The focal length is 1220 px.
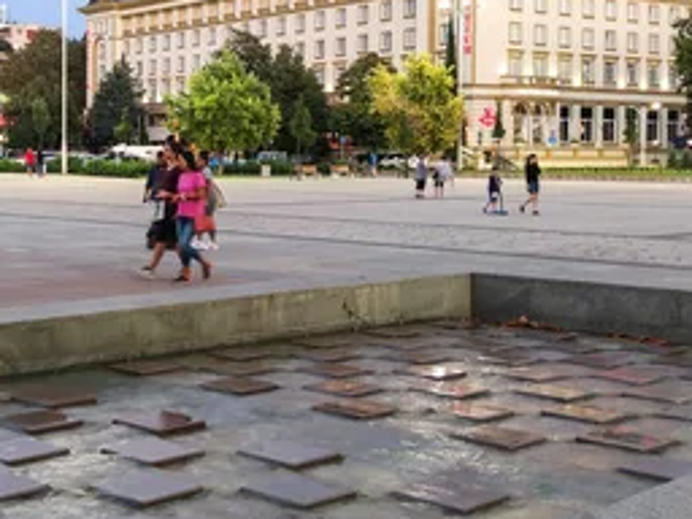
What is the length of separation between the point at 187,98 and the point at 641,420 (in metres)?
65.0

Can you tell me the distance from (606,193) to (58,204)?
21.5 m

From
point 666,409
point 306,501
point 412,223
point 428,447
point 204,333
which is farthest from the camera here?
point 412,223

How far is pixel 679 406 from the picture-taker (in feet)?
25.8

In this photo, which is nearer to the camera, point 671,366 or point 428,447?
point 428,447

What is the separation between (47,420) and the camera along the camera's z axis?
6.85 m

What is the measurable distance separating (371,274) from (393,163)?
68.3 meters

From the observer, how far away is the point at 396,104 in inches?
2933

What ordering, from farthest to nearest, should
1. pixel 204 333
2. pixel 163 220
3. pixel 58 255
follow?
pixel 58 255
pixel 163 220
pixel 204 333

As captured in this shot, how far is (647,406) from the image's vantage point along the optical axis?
7847mm

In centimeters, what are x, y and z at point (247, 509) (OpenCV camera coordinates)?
(-43, 109, 529)

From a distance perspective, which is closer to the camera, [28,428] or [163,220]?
[28,428]

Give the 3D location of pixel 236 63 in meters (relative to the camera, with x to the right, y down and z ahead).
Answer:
(-6.92, -12.34, 76.19)

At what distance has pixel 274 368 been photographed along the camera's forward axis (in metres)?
8.72

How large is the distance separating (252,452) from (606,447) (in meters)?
1.91

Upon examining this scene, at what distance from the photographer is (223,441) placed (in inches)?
255

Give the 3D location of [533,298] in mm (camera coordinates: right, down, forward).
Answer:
(1702, 360, 11485)

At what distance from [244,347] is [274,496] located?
13.8 ft

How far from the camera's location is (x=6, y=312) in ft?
27.9

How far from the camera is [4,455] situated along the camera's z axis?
6042 mm

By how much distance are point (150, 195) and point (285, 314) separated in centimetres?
429

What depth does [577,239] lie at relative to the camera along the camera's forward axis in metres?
19.7

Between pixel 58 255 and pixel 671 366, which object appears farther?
pixel 58 255
